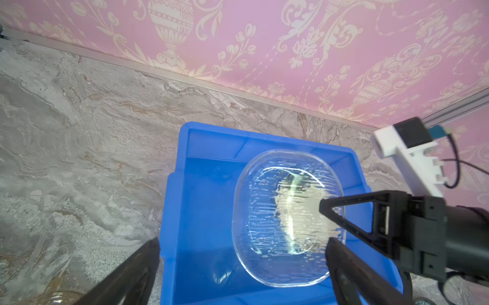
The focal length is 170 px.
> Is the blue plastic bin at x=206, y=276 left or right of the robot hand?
Left!
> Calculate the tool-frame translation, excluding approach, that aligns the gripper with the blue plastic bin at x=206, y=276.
Move the gripper 5.6 cm to the left and 19.5 cm down.
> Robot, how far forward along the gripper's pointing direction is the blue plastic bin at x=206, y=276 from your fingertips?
9.0 cm ahead.
